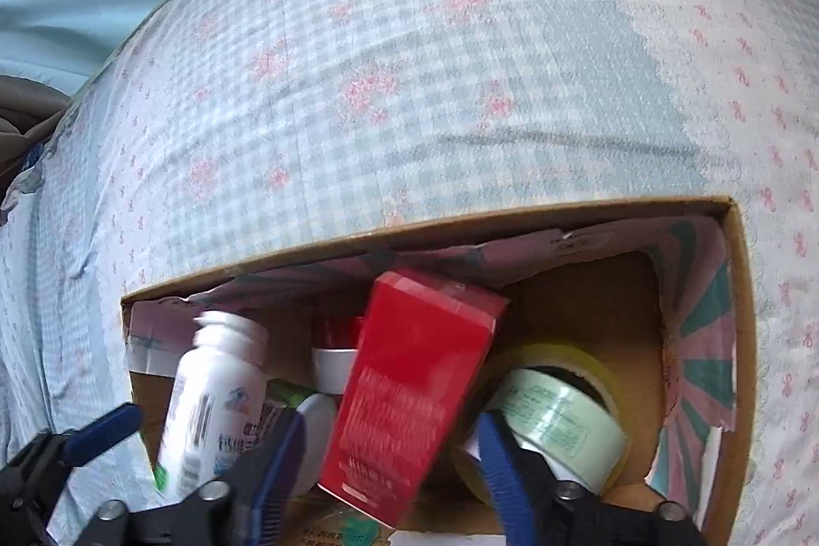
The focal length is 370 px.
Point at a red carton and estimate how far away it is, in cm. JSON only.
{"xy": [429, 328], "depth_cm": 13.4}
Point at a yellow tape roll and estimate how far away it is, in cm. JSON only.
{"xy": [570, 359], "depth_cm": 15.2}
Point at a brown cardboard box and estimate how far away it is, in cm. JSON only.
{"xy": [600, 307], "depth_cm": 17.5}
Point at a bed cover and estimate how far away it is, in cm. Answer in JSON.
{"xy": [362, 69], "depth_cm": 21.6}
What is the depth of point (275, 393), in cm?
19.9
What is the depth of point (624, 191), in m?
0.168
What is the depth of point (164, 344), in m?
0.210
